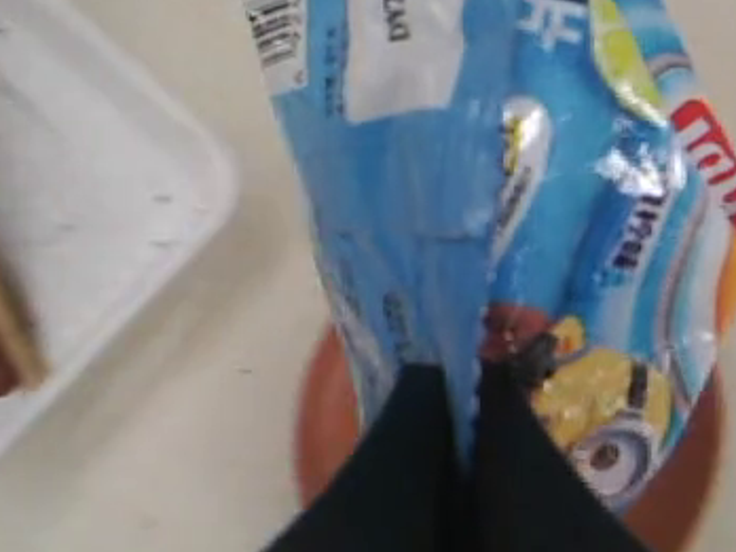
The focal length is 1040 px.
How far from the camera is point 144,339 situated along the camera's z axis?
36.7 centimetres

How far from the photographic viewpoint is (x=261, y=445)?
1.213ft

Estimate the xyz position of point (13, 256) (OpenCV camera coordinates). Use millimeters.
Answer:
(-119, -7, 363)

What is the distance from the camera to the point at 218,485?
36.9 cm

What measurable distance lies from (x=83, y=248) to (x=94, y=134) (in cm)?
4.0

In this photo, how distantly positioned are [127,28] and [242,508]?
17.1cm

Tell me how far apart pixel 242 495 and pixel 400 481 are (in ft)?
0.945

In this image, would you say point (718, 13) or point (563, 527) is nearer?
point (563, 527)

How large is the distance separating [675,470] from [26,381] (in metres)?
0.228

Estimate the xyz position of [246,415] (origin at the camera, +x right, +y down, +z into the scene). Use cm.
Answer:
(-4.2, 4.8, 36.9)

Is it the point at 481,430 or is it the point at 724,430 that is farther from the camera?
the point at 724,430

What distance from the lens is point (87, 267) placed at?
14.35 inches

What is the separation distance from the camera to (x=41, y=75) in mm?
364

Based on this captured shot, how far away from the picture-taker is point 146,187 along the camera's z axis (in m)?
0.366

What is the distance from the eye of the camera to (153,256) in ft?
1.201

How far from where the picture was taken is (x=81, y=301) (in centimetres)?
36.4

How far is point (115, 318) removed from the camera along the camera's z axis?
1.195 ft

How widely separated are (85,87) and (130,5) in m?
0.033

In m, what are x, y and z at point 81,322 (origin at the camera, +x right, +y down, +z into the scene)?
(-0.097, 0.015, 0.364)

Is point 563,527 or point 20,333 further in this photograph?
point 20,333

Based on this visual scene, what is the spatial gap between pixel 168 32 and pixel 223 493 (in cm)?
16.1
